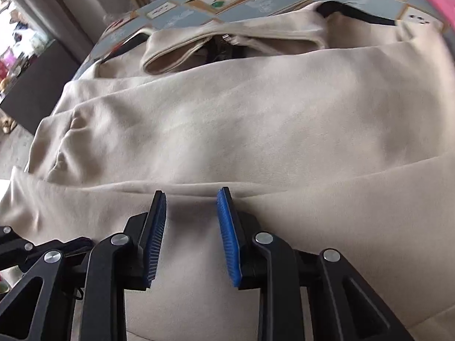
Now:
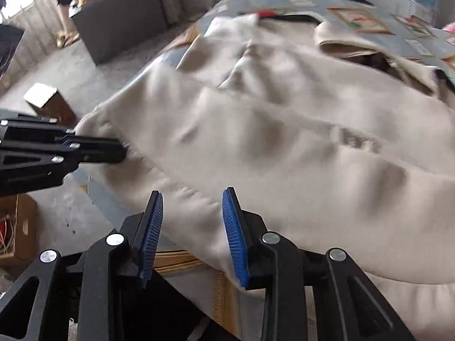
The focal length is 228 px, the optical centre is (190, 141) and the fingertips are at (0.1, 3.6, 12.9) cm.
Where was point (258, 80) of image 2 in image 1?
[75, 157]
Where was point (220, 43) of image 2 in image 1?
[55, 122]
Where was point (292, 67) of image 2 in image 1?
[107, 120]
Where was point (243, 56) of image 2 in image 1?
[68, 131]
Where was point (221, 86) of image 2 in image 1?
[46, 181]
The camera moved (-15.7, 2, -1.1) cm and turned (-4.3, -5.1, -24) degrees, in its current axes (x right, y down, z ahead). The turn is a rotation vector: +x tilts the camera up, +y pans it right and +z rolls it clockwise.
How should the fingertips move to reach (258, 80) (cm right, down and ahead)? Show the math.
Match in image 1: (75, 157)
Lens distortion: too large to triangulate
Depth by eye ~ 22.2 cm
Right of the camera ~ 6.9 cm
Down from the camera ~ -6.3 cm
Offset = (right, down, depth) - fingertips = (6.9, -6.3, 22.2) - (0.1, 3.6, 12.9) = (6.8, -9.9, 9.3) cm
Is that point where the fingertips would close? no
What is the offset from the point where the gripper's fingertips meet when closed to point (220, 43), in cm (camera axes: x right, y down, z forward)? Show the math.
Match in image 1: (55, 122)
Lens distortion: too large to triangulate
Depth by eye ~ 26.9 cm
Right of the camera ~ 3.8 cm
Down from the camera ~ -12.5 cm
Offset = (right, down, depth) - fingertips = (3.8, -12.5, 26.9) - (0.1, 3.6, 12.9) = (3.7, -16.1, 14.0) cm
Is that point where the fingertips would close? no
